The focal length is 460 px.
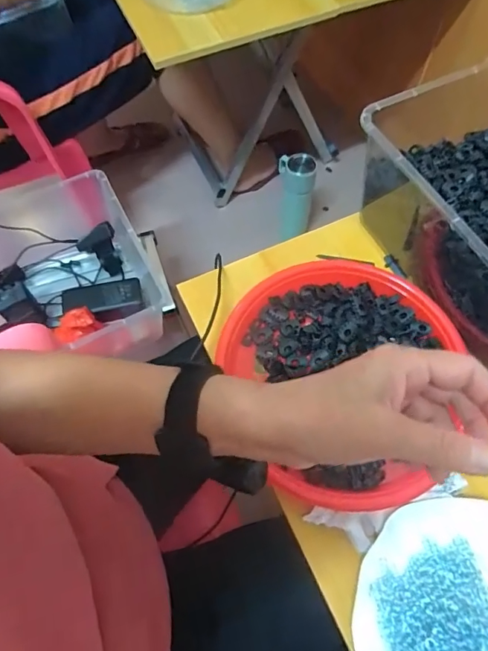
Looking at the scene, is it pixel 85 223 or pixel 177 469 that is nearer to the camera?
pixel 177 469

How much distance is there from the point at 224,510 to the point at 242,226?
2.617 feet

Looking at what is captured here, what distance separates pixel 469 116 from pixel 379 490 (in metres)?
0.651

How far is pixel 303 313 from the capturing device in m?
0.486

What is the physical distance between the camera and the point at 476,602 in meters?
0.369

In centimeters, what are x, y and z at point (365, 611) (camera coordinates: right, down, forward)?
(9.4, 21.4, 35.9)

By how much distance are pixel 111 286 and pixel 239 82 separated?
1.715 ft

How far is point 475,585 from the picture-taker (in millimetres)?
376

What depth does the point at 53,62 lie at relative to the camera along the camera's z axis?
0.780 metres

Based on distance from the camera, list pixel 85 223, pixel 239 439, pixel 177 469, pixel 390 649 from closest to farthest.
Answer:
pixel 239 439 → pixel 390 649 → pixel 177 469 → pixel 85 223

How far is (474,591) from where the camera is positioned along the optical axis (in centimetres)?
37.4

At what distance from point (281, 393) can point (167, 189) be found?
3.395ft

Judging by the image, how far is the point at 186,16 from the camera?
0.693m

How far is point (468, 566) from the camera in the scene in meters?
0.382

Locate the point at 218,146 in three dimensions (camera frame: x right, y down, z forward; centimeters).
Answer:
(-6.3, -46.5, 114.5)

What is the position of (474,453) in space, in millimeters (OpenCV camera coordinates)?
(115, 62, 228)

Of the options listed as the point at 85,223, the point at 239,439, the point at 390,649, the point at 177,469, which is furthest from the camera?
the point at 85,223

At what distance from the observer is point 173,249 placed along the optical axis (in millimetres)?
1226

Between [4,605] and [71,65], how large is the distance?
842 millimetres

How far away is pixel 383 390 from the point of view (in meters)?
0.238

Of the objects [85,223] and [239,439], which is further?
[85,223]

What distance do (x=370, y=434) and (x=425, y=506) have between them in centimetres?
20.9
